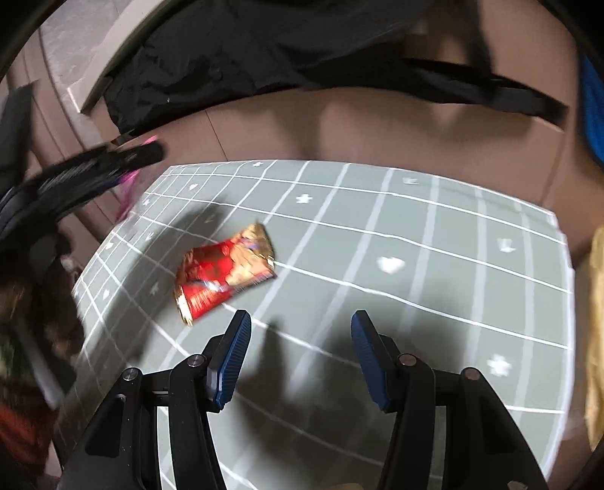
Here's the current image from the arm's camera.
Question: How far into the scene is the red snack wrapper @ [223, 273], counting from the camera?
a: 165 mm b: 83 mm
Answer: a

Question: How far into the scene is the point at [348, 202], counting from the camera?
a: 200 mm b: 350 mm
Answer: a

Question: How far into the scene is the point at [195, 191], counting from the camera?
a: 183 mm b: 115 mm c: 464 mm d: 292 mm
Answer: d

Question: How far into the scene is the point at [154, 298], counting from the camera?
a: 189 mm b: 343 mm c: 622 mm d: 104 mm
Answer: a

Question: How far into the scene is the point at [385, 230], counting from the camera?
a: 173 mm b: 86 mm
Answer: a

